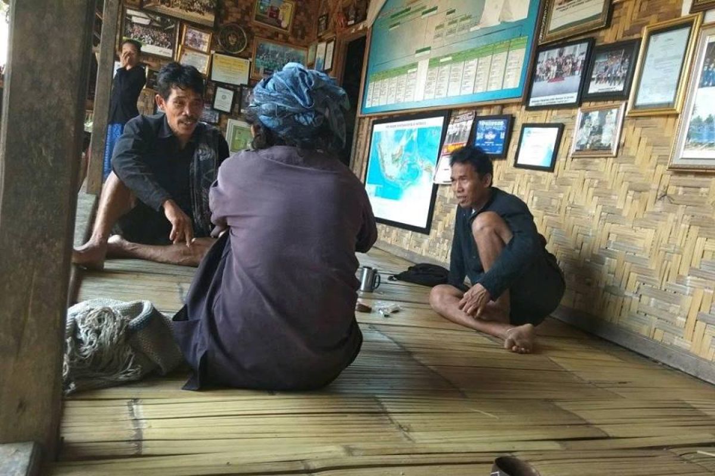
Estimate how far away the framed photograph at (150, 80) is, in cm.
660.2
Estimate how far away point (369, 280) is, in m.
2.99
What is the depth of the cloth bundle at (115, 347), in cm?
144.7
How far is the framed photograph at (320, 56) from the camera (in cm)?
682.4
